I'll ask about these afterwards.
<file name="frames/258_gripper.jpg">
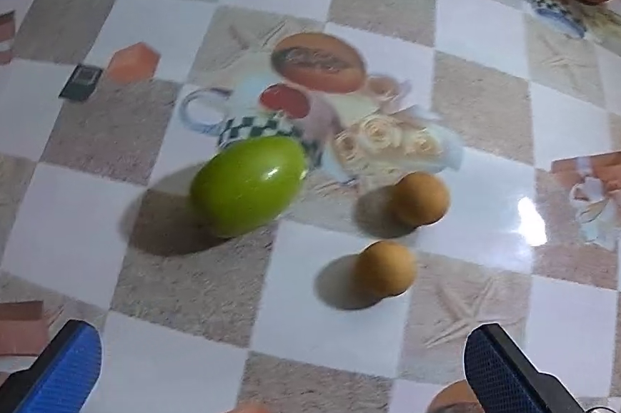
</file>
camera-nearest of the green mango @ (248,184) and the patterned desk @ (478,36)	the green mango
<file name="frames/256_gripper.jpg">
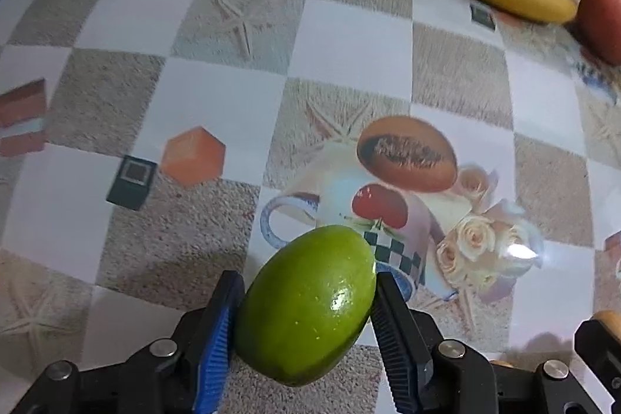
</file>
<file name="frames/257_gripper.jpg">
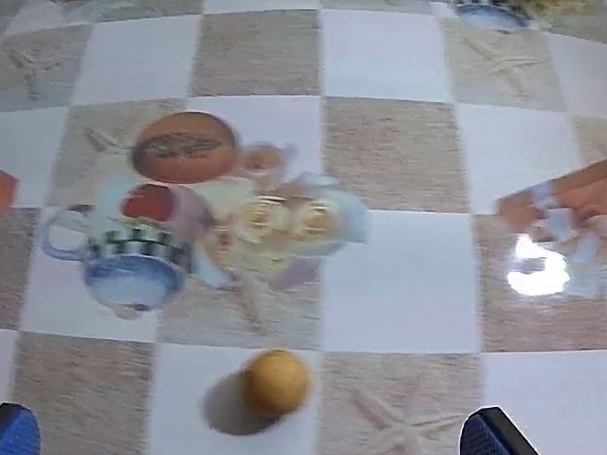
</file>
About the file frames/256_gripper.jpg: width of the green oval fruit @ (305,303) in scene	3.5 cm
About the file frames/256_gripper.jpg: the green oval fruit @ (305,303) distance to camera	9.3 cm
